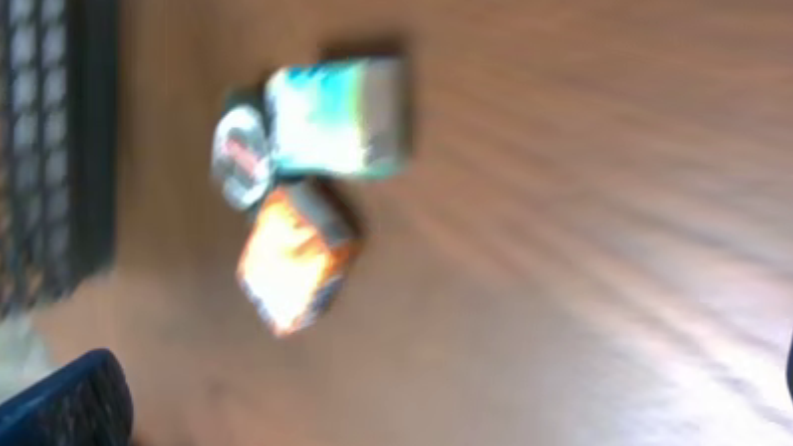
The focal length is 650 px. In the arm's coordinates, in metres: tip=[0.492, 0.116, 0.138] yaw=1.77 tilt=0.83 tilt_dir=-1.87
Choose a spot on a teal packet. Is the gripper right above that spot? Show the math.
Teal packet: at (341, 116)
Where the gripper would land: (769, 238)
Gap right in the picture ≈ -0.175 m
Gap up in the picture ≈ 0.035 m
Picture right, in the arm's axes = (cos(yaw), sin(yaw)) = (cos(1.77), sin(1.77)) = (-0.198, 0.980)
Picture up, in the arm's axes = (-sin(yaw), cos(yaw)) = (-0.980, -0.198)
Move = gap right * picture right + gap up * picture up = -0.175 * (-0.198, 0.980) + 0.035 * (-0.980, -0.198) = (0.000, -0.178) m
Target = tip + move = (0.492, 0.116) + (0.000, -0.178) = (0.492, -0.062) m
Distance to move = sqrt(0.000^2 + (-0.178)^2) = 0.178 m
Lined up (within 0.02 m)? 0.178 >= 0.02, so no
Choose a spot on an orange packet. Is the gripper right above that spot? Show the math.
Orange packet: at (295, 255)
Where the gripper would land: (769, 238)
Gap right in the picture ≈ -0.225 m
Gap up in the picture ≈ -0.039 m
Picture right, in the arm's axes = (cos(yaw), sin(yaw)) = (cos(1.77), sin(1.77)) = (-0.198, 0.980)
Picture up, in the arm's axes = (-sin(yaw), cos(yaw)) = (-0.980, -0.198)
Move = gap right * picture right + gap up * picture up = -0.225 * (-0.198, 0.980) + (-0.039) * (-0.980, -0.198) = (0.083, -0.213) m
Target = tip + move = (0.492, 0.116) + (0.083, -0.213) = (0.575, -0.097) m
Distance to move = sqrt(0.083^2 + (-0.213)^2) = 0.229 m
Lined up (within 0.02 m)? 0.229 >= 0.02, so no
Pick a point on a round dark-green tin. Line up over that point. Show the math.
Round dark-green tin: at (242, 152)
Where the gripper would land: (769, 238)
Gap right in the picture ≈ -0.283 m
Gap up in the picture ≈ 0.013 m
Picture right, in the arm's axes = (cos(yaw), sin(yaw)) = (cos(1.77), sin(1.77)) = (-0.198, 0.980)
Picture up, in the arm's axes = (-sin(yaw), cos(yaw)) = (-0.980, -0.198)
Move = gap right * picture right + gap up * picture up = -0.283 * (-0.198, 0.980) + 0.013 * (-0.980, -0.198) = (0.043, -0.280) m
Target = tip + move = (0.492, 0.116) + (0.043, -0.280) = (0.535, -0.164) m
Distance to move = sqrt(0.043^2 + (-0.280)^2) = 0.283 m
Lined up before the move (within 0.02 m)? 0.283 >= 0.02, so no
